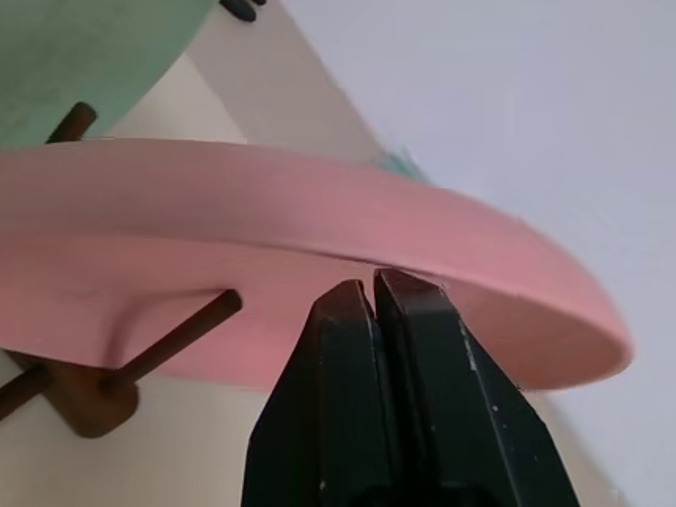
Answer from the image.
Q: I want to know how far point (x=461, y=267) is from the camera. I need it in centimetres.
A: about 9.1 cm
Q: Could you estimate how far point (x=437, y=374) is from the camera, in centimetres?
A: about 6.7 cm
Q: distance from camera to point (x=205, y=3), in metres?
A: about 0.192 m
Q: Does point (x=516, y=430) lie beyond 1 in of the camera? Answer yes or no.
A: yes
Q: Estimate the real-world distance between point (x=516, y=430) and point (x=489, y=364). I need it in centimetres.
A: about 0.9 cm
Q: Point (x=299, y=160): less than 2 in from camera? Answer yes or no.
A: no
